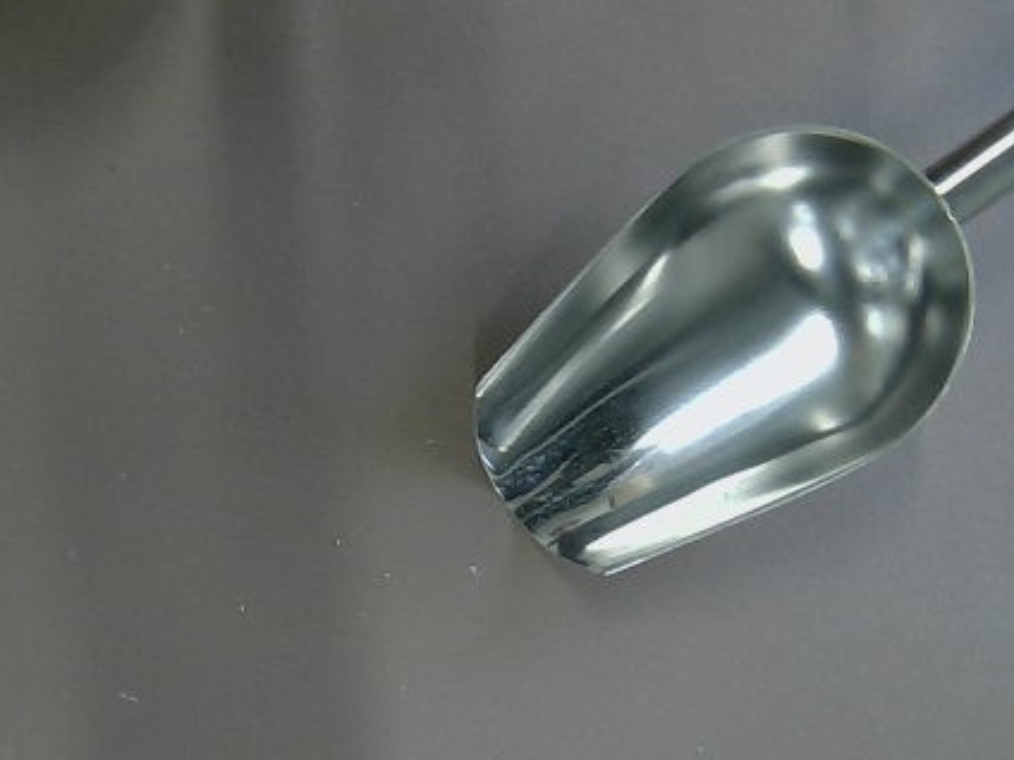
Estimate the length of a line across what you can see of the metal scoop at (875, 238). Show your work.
Physical span ≈ 7.8 cm
Edge pixels: (784, 132), (965, 342)
Span in the image = sqrt((965 - 784)^2 + (342 - 132)^2) = 277 px
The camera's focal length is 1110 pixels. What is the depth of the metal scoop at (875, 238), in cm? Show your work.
Depth = focal length * physical span / span in the image = 1110 * 7.8 / 277 = 31.3 cm
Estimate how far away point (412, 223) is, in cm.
34.8
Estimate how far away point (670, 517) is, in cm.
32.8
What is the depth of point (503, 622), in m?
0.354
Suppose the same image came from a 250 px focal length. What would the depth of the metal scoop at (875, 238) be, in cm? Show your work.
Depth = focal length * physical span / span in the image = 250 * 7.8 / 277 = 7.0 cm
